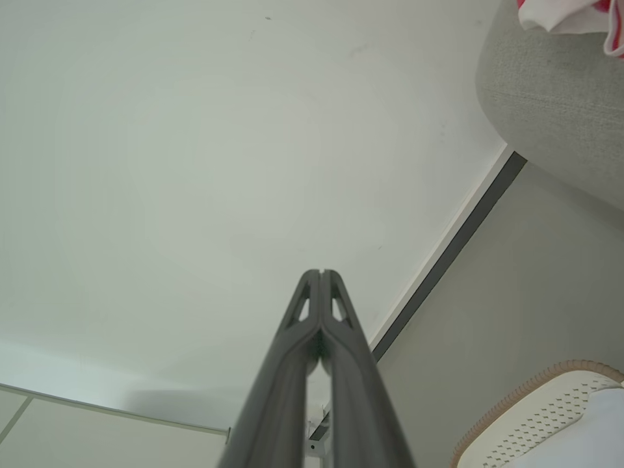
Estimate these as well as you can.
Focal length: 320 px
**Question:** From the surface at (220, 244), how far is the surface at (128, 177)?
**Answer:** 232 millimetres

**Question:** What is the distance between the surface at (124, 80) and the surface at (454, 370), measured point to point?
**Answer:** 875 millimetres

**Question:** Looking at this photo, what's the depth of the surface at (128, 177)?
**Answer:** 683 millimetres

